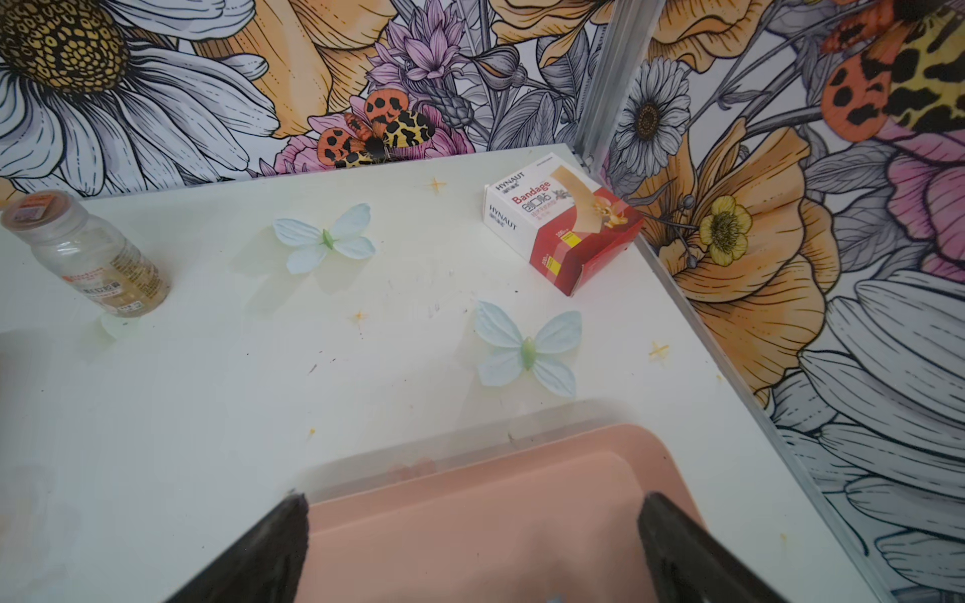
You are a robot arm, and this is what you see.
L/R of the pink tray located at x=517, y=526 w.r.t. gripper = right
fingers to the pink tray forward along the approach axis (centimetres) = 8.3
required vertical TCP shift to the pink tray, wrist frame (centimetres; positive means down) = 13.4
